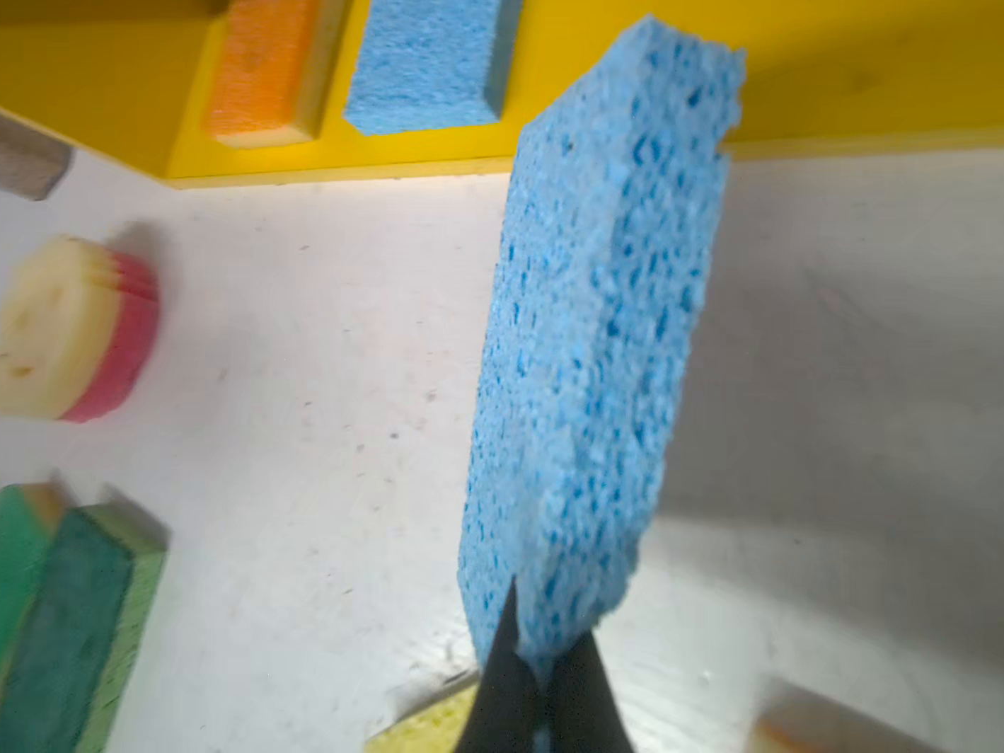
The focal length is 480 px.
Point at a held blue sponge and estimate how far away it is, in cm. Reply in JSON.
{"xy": [601, 345], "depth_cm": 6.5}
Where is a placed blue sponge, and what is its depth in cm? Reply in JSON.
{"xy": [431, 27], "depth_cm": 20.5}
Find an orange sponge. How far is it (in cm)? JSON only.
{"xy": [267, 50], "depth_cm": 24.5}
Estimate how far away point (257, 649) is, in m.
0.21
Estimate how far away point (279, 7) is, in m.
0.25
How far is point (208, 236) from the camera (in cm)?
29.0
